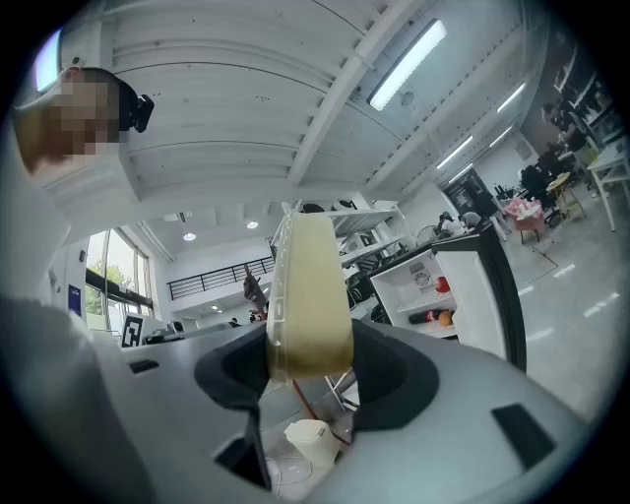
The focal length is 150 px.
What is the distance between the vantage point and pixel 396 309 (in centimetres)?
75.6

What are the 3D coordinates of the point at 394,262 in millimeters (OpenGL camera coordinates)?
(391, -68, -675)

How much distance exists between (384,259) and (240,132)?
2213 mm

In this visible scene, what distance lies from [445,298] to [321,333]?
0.77 m

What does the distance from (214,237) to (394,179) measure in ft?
22.15

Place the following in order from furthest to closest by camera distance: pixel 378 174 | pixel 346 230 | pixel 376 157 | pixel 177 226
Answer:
pixel 177 226, pixel 378 174, pixel 376 157, pixel 346 230

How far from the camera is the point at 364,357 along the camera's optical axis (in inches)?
3.10

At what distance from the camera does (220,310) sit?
20.407 feet

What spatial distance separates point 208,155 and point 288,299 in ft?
5.96

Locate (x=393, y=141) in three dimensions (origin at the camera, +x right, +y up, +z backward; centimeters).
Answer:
(138.0, 187.5, -208.4)

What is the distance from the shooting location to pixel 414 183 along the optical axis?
12.229 feet

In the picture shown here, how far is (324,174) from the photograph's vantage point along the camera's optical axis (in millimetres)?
2319

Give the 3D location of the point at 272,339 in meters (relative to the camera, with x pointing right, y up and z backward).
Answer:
(-0.027, -0.057, -0.084)

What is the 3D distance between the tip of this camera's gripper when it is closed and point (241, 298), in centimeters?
730.0

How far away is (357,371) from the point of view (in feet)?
0.28

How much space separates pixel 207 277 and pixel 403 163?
797.1 centimetres

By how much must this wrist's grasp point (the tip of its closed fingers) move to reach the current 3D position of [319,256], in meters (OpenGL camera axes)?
(0.011, 0.046, -0.020)

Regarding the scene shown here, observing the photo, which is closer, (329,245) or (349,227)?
(329,245)

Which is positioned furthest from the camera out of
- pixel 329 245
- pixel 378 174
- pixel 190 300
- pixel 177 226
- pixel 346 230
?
pixel 190 300

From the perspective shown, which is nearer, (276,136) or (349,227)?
(276,136)

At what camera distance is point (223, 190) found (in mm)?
1510

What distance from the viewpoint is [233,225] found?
5.42 metres

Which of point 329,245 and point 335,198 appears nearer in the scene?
point 329,245

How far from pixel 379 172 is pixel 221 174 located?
2859mm

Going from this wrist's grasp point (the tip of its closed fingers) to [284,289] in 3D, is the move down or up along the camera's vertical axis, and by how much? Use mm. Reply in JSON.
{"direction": "up", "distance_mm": 24}

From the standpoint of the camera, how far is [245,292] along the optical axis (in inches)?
40.62

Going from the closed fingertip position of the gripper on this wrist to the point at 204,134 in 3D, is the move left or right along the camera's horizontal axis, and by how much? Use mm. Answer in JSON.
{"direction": "left", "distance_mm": 1008}
